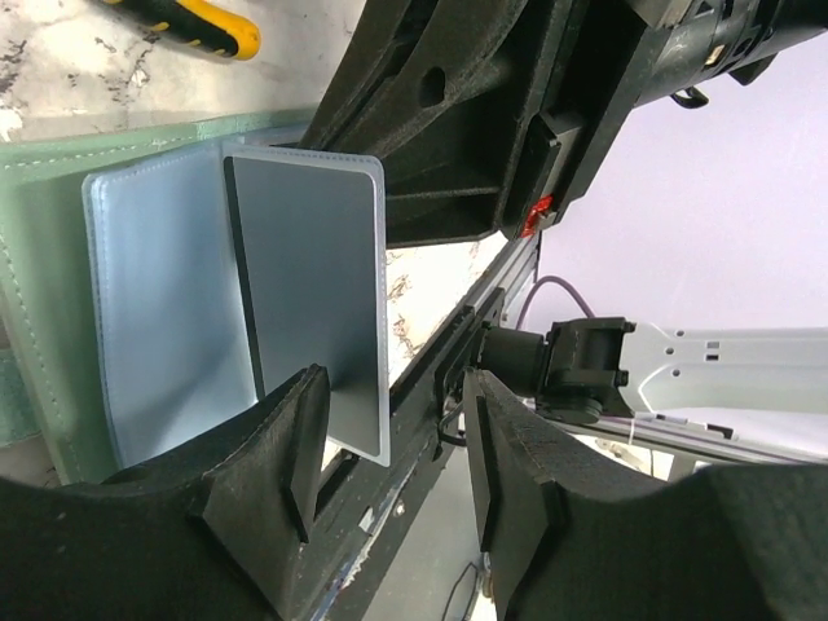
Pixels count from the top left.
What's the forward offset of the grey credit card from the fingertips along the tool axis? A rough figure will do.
0.03 metres.
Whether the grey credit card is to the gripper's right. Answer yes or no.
No.
